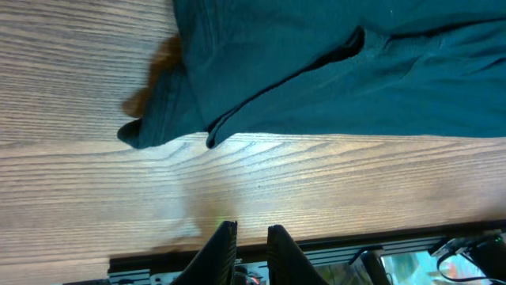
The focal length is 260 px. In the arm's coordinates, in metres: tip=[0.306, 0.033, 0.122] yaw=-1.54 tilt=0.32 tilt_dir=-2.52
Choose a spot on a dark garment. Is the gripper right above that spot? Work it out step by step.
Dark garment: at (346, 66)
Spot straight below the gripper: (223, 80)
Error right in the image ≈ 0.097 m
Error up in the image ≈ 0.001 m
Image right, in the arm's axes = (cos(yaw), sin(yaw)) = (cos(-1.54), sin(-1.54)) = (0.031, -1.000)
Image up, in the arm's axes = (-sin(yaw), cos(yaw)) = (1.000, 0.031)
Move = error right × image right + error up × image up = 0.097 × (0.031, -1.000) + 0.001 × (1.000, 0.031) = (0.004, -0.097) m
Target = tip + move = (0.306, 0.033) + (0.004, -0.097) = (0.310, -0.064) m
Length of the move = √(0.004² + (-0.097)²) = 0.097 m
Lined up (within 0.02 m)? 0.097 ≥ 0.02, so no
